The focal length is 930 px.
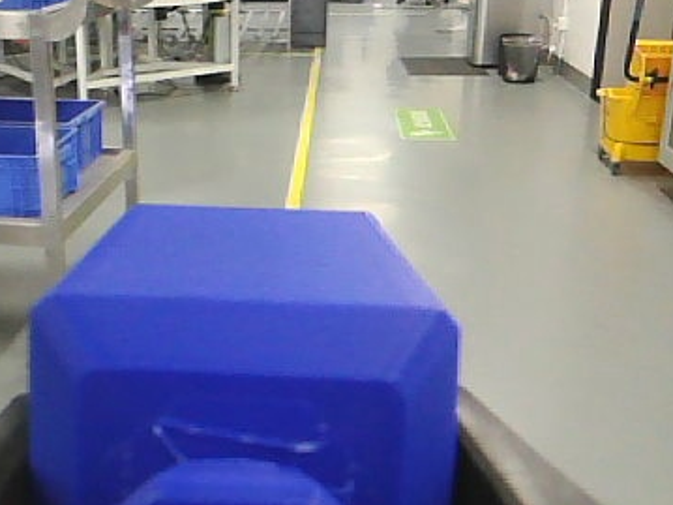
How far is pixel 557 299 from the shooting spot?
282.2 centimetres

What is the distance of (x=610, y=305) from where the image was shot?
2805mm

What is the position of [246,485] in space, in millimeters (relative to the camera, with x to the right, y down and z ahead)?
(-8, 22, 86)

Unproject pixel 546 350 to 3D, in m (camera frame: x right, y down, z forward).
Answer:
(0.540, 0.253, 2.497)

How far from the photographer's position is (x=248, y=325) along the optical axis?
95mm

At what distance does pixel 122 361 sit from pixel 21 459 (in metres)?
0.017

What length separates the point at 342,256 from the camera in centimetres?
11.4

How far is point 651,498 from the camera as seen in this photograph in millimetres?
1907

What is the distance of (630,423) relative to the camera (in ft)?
7.110

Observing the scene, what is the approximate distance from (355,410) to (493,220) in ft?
11.350

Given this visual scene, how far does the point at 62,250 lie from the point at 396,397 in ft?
7.072

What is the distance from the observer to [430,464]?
0.098m

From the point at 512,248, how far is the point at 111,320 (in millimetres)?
3190

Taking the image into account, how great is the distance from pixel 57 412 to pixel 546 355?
245.9cm

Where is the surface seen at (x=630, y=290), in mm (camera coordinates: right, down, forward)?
(877, 111, 2918)

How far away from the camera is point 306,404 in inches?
3.54

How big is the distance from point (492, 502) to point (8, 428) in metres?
0.053

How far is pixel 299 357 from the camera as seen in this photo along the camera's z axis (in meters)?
0.092
